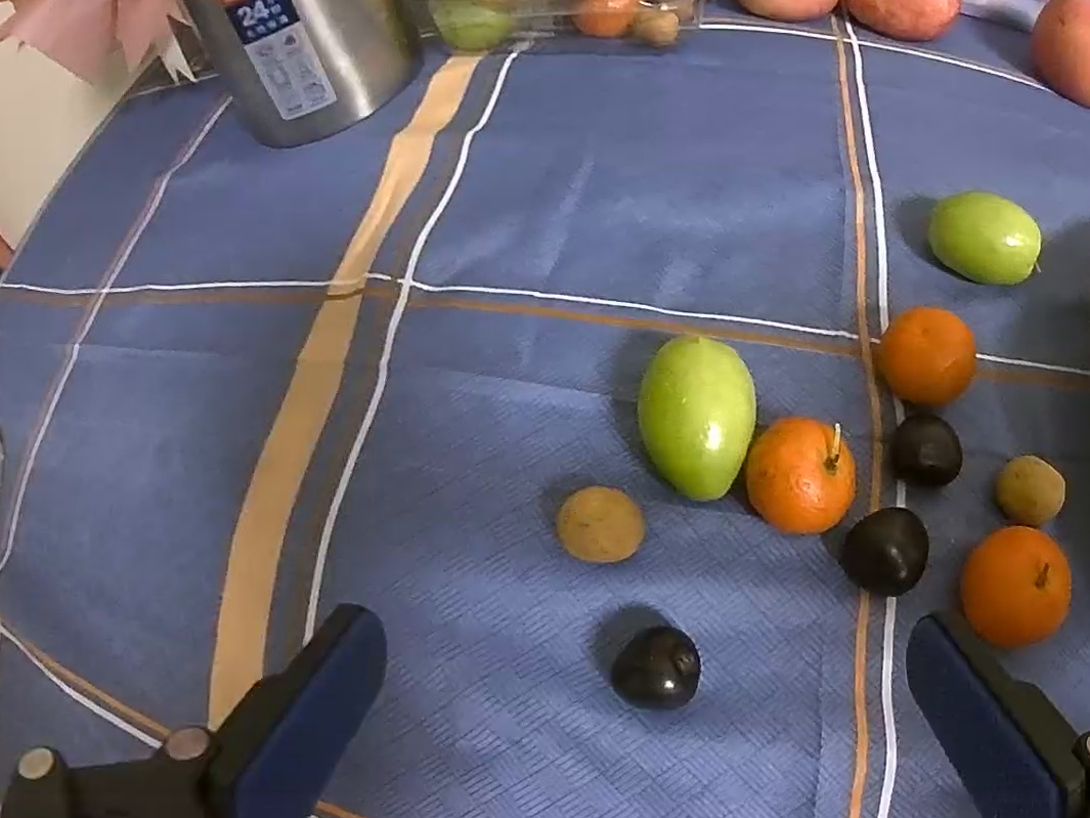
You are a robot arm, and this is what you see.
Measuring how far the green mango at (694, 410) is from the steel kettle, with the tape's end hooked on the green mango, which way does the tape run across the photo: left or right?
left

Would cropping away the left half of the photo leave the steel kettle in it?
no

If a gradient fades the image to black at its bottom edge, which of the rough tan round fruit at (598, 525) or the steel kettle would be dimmed more?
the rough tan round fruit

In standard image coordinates, where y grows downward, which of the rough tan round fruit at (598, 525) or the steel kettle has the larger y value?
the rough tan round fruit

